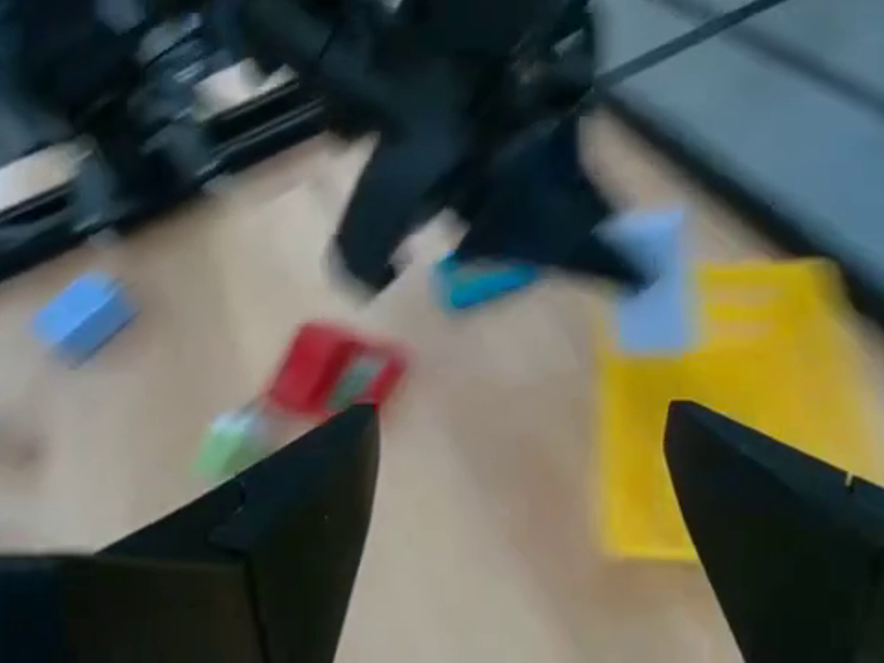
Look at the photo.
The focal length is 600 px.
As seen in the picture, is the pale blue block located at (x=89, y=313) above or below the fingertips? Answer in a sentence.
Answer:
In the picture, the pale blue block located at (x=89, y=313) is above the fingertips.
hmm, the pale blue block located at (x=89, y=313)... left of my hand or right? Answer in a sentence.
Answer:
From the hand's current position, the pale blue block located at (x=89, y=313) is to the left.
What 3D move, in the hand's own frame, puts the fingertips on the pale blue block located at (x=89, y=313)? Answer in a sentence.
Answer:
The TCP reaches the pale blue block located at (x=89, y=313) after a tool-frame translation of 28.8 cm left, 8.5 cm down and 30.8 cm forward.
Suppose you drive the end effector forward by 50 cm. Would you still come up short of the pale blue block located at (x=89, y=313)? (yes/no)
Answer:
no
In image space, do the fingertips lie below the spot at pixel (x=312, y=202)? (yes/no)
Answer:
Yes.
